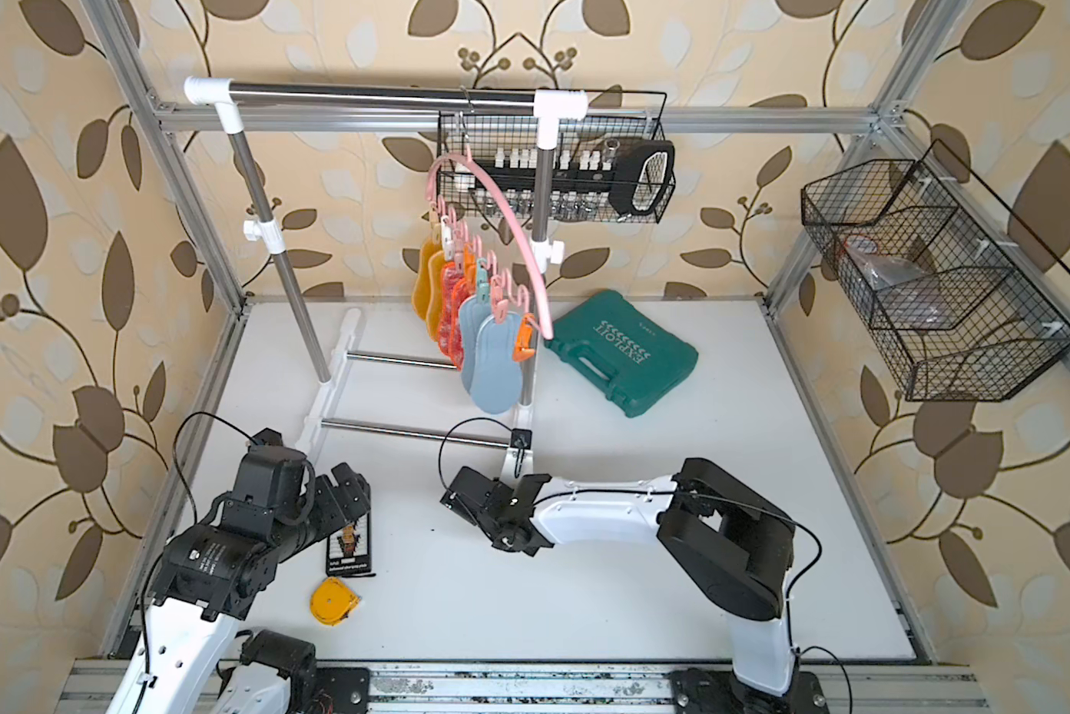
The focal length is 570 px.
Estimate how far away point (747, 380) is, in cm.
109.4
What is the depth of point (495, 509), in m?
0.717
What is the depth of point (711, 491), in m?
0.517
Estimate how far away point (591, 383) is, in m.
1.072
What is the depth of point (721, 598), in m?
0.508
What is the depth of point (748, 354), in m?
1.137
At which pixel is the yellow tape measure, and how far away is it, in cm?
(331, 602), 82.4 cm
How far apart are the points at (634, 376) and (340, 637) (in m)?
0.657
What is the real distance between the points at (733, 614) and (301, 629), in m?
0.600
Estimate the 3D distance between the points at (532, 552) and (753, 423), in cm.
54.5
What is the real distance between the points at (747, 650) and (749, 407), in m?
0.547
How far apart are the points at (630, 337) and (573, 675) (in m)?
0.595
